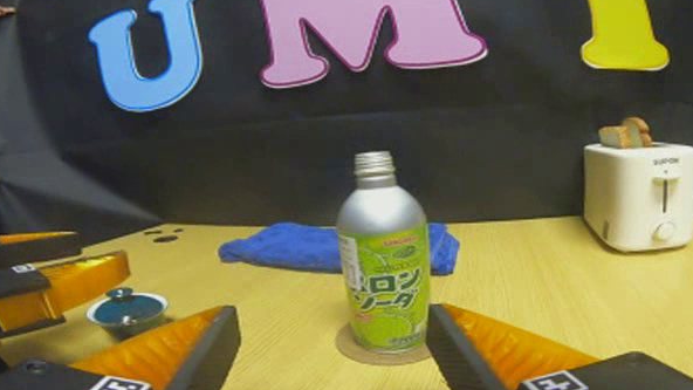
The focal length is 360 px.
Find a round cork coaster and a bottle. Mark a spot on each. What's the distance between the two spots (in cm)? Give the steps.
Round cork coaster: at (386, 358), depth ≈ 25.7 cm
Bottle: at (381, 218), depth ≈ 24.8 cm
Offset across the image ≈ 13.3 cm
Depth offset = 25.7 − 24.8 = 0.9 cm
Distance = √(offset across the image² + depth offset²) = √(13.3² + 0.9²) = 13.3 cm
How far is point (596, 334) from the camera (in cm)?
20.8
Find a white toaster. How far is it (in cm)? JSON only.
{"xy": [615, 204], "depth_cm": 33.9}
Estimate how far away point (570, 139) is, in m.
0.476
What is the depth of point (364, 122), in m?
0.560
